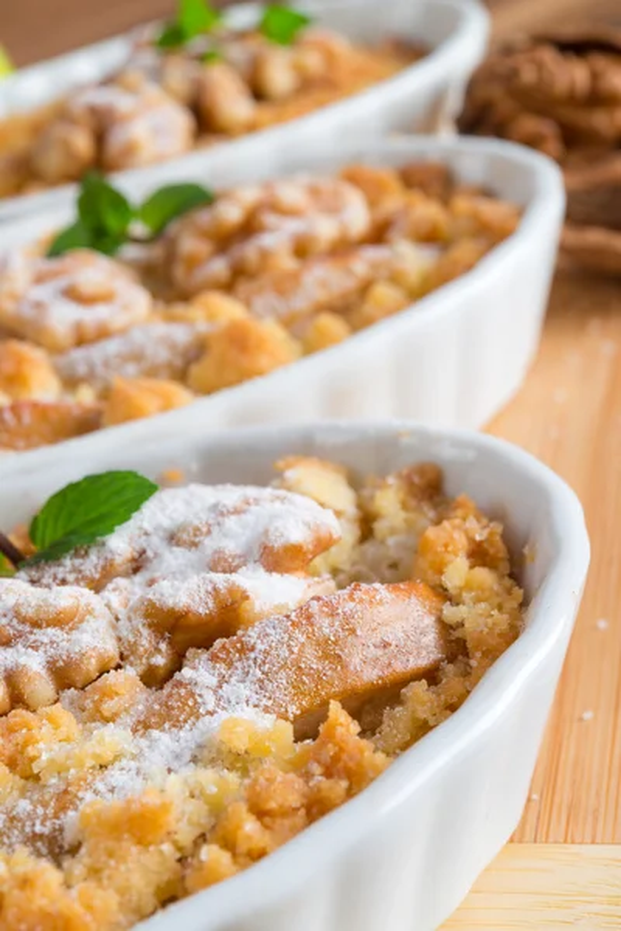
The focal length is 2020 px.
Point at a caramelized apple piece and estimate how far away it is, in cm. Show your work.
Pixel: (312, 660)
Endpoints: (138, 716), (440, 619)
Size in the image = √((440 - 138)² + (716 - 619)²) = 317 px
Actual size ≈ 4.8 cm
Depth = focal length × actual size / size in the image = 2020 × 4.8 / 317 = 30.6 cm
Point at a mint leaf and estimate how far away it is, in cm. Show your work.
Pixel: (87, 511)
Endpoints: (33, 542), (146, 478)
Size in the image = √((146 - 33)² + (542 - 478)²) = 130 px
Actual size ≈ 2.2 cm
Depth = focal length × actual size / size in the image = 2020 × 2.2 / 130 = 34.2 cm
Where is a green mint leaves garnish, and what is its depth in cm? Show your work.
Pixel: (121, 216)
Endpoints: (52, 242), (211, 193)
Size in the image = √((211 - 52)² + (242 - 193)²) = 166 px
Actual size ≈ 3.8 cm
Depth = focal length × actual size / size in the image = 2020 × 3.8 / 166 = 46.2 cm
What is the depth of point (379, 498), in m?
0.344
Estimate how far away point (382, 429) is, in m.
0.353
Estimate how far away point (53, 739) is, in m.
0.300
